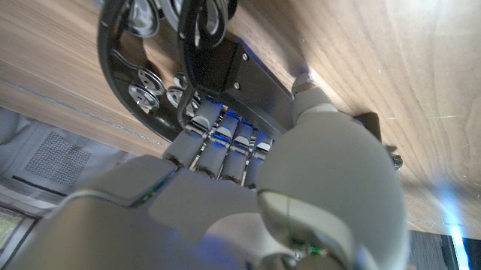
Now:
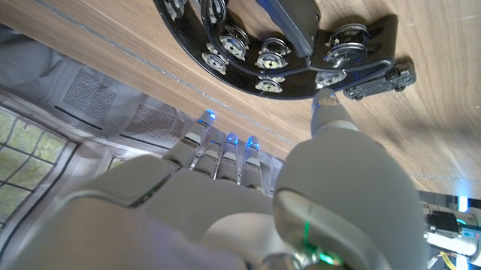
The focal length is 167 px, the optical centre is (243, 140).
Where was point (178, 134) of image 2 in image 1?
hidden
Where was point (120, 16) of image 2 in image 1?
[93, 95]
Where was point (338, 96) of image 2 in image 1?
hidden
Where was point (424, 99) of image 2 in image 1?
[412, 168]
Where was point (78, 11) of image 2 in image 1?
[47, 89]
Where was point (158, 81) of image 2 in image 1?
[138, 142]
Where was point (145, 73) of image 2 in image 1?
[123, 136]
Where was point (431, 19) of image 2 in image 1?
[410, 115]
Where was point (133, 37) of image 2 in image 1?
[108, 111]
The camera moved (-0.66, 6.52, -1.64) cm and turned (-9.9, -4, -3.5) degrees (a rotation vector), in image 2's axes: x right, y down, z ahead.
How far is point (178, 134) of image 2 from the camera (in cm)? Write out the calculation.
Same point in image 1: hidden, so can't triangulate
Depth by eye ≈ 62.9 cm
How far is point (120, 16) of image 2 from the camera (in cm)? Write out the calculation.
Same point in image 1: (93, 95)
Lens distortion: small, but non-square pixels can throw off triangulation
Depth by eye ≈ 27.0 cm
